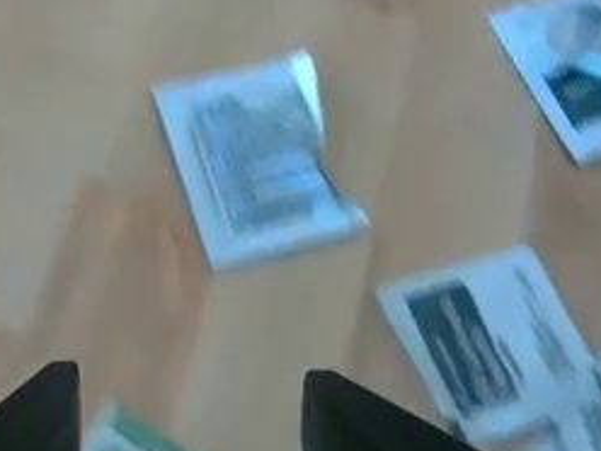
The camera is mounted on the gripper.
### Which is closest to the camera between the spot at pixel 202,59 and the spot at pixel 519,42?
The spot at pixel 202,59

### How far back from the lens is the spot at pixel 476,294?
Roughly 24.4cm

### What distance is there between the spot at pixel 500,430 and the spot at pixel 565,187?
Roughly 8.3cm

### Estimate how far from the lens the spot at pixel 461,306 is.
Roughly 24.1cm

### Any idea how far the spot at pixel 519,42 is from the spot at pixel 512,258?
Roughly 7.6cm

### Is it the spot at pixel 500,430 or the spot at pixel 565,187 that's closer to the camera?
The spot at pixel 500,430

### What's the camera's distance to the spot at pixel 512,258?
Roughly 25.4cm

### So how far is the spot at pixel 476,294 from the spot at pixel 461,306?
Roughly 0.7cm

